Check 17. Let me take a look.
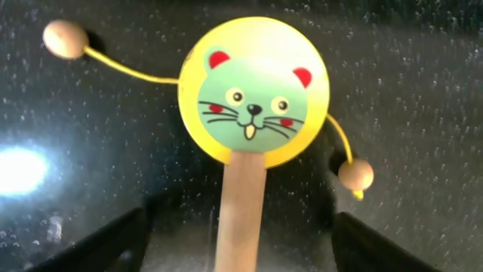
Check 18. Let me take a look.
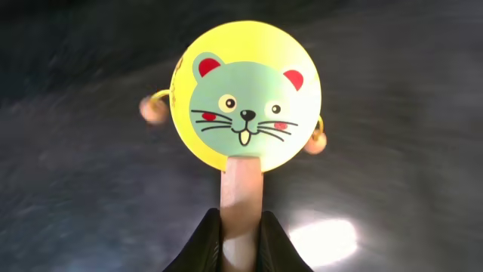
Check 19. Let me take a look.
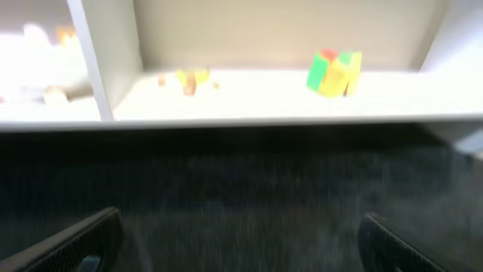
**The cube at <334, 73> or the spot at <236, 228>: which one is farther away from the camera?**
cube at <334, 73>

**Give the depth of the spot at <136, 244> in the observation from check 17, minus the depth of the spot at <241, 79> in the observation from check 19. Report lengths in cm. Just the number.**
-31.6

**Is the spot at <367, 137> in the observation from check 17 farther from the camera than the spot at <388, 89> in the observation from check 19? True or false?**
False

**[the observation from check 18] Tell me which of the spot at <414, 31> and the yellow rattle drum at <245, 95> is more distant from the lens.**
spot at <414, 31>

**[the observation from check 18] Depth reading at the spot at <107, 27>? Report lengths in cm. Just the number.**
22.0

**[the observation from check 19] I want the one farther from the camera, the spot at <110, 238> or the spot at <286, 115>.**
spot at <286, 115>

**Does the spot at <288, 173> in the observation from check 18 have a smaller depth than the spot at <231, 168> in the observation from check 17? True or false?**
False

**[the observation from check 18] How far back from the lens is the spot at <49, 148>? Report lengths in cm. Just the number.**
20.9

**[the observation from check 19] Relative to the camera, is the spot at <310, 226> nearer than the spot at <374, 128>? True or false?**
True

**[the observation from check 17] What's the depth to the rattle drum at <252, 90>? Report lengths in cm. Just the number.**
8.6

